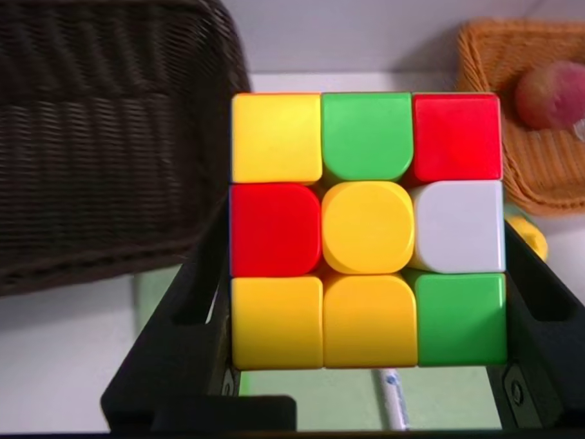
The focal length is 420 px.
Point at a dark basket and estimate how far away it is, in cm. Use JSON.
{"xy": [56, 136], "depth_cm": 33.9}
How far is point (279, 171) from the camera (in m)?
0.081
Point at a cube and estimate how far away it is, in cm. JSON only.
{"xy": [368, 229], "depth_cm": 8.1}
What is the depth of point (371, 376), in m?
0.347
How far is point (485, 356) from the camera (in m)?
0.079
